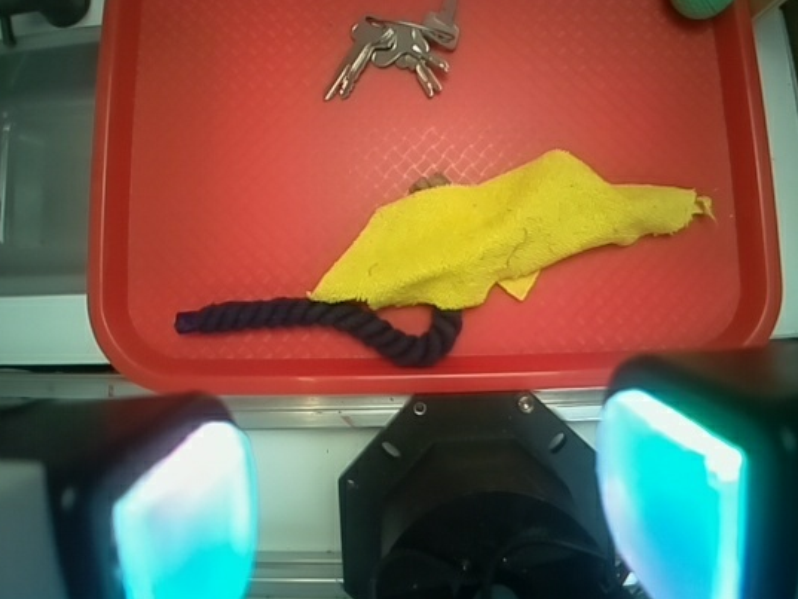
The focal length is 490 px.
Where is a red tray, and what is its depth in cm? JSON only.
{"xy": [121, 156], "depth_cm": 28.7}
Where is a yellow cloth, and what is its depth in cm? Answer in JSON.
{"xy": [513, 240], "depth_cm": 27.7}
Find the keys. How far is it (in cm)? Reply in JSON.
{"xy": [394, 52], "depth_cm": 30.3}
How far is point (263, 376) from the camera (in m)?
0.276
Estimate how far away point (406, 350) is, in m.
0.280
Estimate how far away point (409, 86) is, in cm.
30.3
